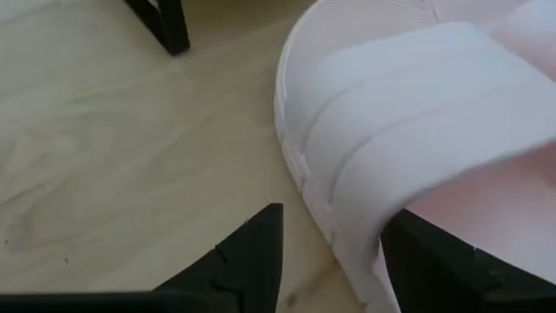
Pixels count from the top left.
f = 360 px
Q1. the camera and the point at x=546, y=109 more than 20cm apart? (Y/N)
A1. N

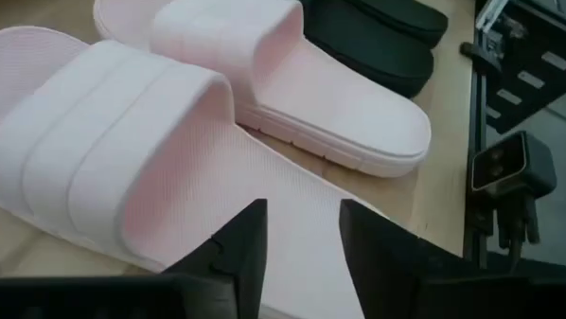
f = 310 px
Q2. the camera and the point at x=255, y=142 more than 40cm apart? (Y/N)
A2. N

